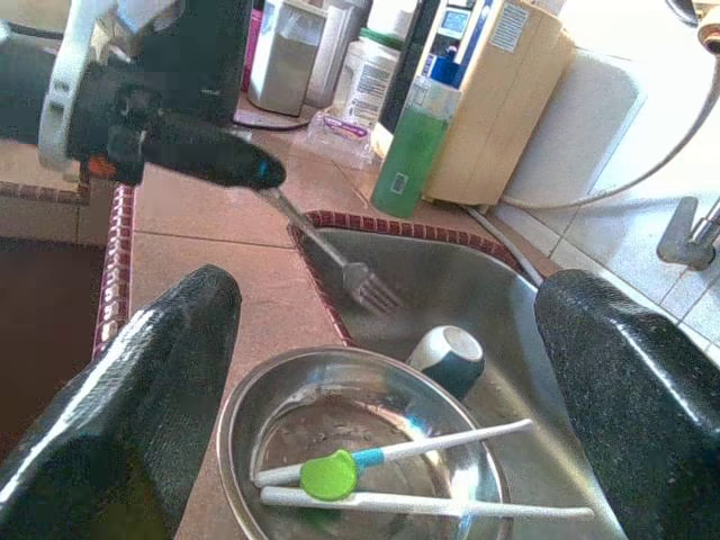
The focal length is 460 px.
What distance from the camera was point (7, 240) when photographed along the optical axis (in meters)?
0.585

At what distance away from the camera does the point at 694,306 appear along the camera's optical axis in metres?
0.492

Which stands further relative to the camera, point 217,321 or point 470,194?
point 470,194

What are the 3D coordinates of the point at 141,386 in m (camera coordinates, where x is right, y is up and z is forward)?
(-0.029, -0.016, 0.060)

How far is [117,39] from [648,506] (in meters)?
0.279

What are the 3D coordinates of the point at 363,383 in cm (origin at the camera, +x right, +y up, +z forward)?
(0.3, -7.1, 26.8)

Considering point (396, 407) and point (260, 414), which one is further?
point (396, 407)

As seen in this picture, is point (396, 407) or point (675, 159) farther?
point (675, 159)

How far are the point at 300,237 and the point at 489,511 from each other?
323 millimetres

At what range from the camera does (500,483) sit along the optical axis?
0.755 ft

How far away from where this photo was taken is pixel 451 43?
608 mm

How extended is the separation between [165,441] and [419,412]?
0.711 feet

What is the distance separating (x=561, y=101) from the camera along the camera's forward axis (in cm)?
65.9

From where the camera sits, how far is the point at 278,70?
830 mm

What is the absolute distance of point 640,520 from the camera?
68mm

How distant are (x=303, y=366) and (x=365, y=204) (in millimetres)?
373

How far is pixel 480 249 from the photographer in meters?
0.626

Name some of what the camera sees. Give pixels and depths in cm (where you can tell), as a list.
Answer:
- fork (359, 281)
- bowl (270, 410): 24.0 cm
